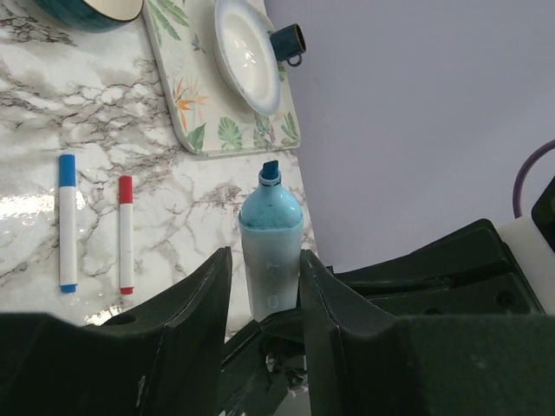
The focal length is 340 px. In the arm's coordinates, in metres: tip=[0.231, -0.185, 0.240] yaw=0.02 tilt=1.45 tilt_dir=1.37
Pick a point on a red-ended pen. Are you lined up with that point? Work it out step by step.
Red-ended pen: pixel (126, 181)
Where the gripper would land if lowered vertically: (265, 254)
Error right in the picture ≈ 0.073 m (measured parallel to the ground, though from here the point appears left of the landing spot)
Error up in the picture ≈ 0.137 m
Picture right, in the arm's axes = (cos(yaw), sin(yaw)) = (cos(0.02), sin(0.02)) = (1.000, 0.020)
Picture up, in the arm's axes = (-sin(yaw), cos(yaw)) = (-0.020, 1.000)
Move = error right × picture right + error up × picture up = 0.073 × (1.000, 0.020) + 0.137 × (-0.020, 1.000) = (0.070, 0.138) m
New position = tip + move = (0.231, -0.185) + (0.070, 0.138) = (0.301, -0.047) m
Distance to move = √(0.070² + 0.138²) = 0.155 m
Lined up (within 0.02 m)? 0.155 ≥ 0.02, so no
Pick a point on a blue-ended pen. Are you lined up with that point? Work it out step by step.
Blue-ended pen: pixel (68, 172)
Where the gripper would land if lowered vertically: (265, 254)
Error right in the picture ≈ 0.013 m (measured parallel to the ground, though from here the point appears left of the landing spot)
Error up in the picture ≈ 0.115 m
Picture right, in the arm's axes = (cos(yaw), sin(yaw)) = (cos(0.02), sin(0.02)) = (1.000, 0.020)
Picture up, in the arm's axes = (-sin(yaw), cos(yaw)) = (-0.020, 1.000)
Move = error right × picture right + error up × picture up = 0.013 × (1.000, 0.020) + 0.115 × (-0.020, 1.000) = (0.011, 0.115) m
New position = tip + move = (0.231, -0.185) + (0.011, 0.115) = (0.242, -0.070) m
Distance to move = √(0.011² + 0.115²) = 0.116 m
Lined up (within 0.02 m)? 0.116 ≥ 0.02, so no
